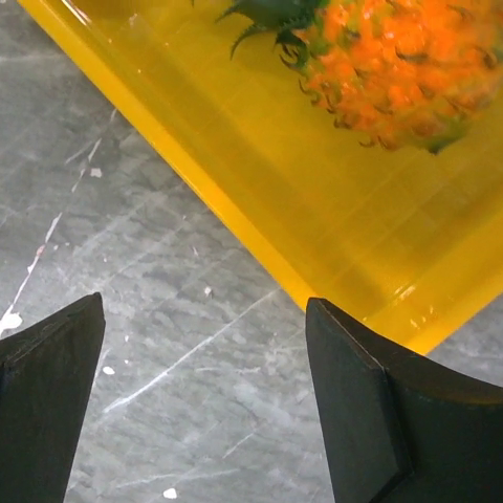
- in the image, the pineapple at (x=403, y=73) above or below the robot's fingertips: above
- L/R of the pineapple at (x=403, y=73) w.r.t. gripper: right
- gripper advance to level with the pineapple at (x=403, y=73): 11.0 cm
